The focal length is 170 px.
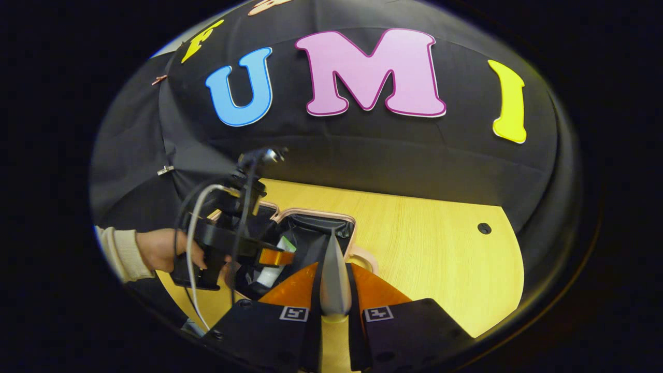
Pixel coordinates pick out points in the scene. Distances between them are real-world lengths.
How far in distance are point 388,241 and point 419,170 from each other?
0.249 m

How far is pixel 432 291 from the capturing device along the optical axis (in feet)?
0.794

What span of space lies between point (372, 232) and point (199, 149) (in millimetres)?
865

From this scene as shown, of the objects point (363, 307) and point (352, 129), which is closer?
point (363, 307)

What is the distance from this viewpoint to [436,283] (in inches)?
10.13

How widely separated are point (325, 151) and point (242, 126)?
0.335 m

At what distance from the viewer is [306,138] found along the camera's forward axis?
473 mm

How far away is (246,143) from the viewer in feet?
1.842

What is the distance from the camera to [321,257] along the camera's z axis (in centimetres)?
37.9

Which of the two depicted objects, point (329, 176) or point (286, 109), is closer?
point (286, 109)

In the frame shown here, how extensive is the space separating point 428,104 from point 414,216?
36.5 cm

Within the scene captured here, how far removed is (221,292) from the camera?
28.0cm

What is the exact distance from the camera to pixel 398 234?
41.3 cm

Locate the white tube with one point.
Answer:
(272,272)

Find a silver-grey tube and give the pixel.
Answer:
(334, 290)

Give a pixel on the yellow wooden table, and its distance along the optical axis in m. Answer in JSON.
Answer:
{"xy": [440, 248], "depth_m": 0.338}

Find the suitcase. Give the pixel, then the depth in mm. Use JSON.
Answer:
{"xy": [316, 220], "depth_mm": 443}

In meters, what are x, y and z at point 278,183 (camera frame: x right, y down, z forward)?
(-0.255, -0.040, 0.756)

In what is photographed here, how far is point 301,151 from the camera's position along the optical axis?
52.1cm

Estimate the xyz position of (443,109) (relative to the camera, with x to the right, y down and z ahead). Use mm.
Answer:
(265, -222, 284)

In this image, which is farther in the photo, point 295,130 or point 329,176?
point 329,176
